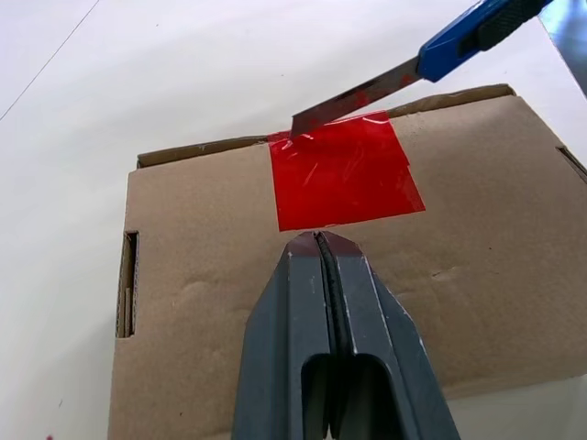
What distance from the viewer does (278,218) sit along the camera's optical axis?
112 mm

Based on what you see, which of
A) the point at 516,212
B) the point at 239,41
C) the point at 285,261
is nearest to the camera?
the point at 285,261

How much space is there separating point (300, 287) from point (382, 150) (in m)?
0.076

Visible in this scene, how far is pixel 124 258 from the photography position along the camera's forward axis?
110mm

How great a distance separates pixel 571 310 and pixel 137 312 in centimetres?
11.2

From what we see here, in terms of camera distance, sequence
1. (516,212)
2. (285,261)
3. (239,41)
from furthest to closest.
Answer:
(239,41)
(516,212)
(285,261)

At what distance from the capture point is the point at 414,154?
123 mm

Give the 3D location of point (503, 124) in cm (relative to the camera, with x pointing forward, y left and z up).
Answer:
(12.7, -7.5, 3.5)

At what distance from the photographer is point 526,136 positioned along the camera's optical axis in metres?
0.123

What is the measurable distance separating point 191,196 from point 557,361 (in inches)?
4.37

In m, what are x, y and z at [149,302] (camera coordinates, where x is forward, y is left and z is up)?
(0.100, 0.040, -0.023)

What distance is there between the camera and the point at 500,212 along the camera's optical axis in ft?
0.351

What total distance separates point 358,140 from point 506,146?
0.165ft

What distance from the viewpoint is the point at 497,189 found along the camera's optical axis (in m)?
0.112

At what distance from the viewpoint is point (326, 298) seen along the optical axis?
0.064m

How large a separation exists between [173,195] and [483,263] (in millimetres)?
98

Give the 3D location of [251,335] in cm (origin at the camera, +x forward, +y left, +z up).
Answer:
(6.6, 0.7, -2.1)

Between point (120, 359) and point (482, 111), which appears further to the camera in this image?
point (482, 111)

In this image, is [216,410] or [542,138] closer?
[216,410]

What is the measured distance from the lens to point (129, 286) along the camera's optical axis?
103 mm

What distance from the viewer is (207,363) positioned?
8.9cm

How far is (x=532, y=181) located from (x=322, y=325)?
9.4 centimetres
